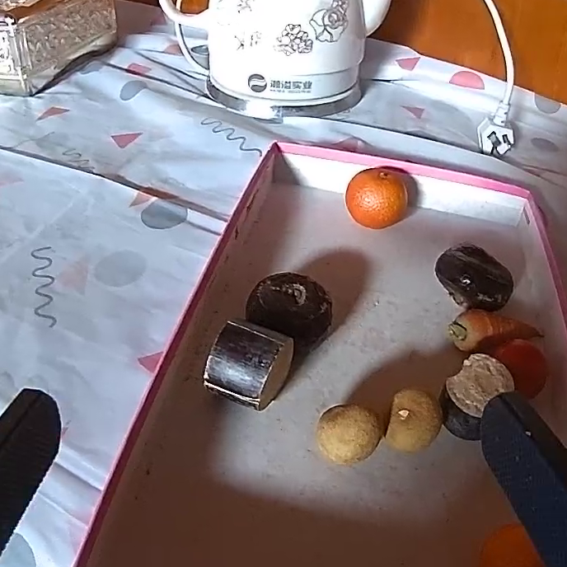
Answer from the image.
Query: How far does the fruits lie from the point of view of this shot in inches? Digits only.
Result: 11.9
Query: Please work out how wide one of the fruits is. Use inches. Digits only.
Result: 1.6
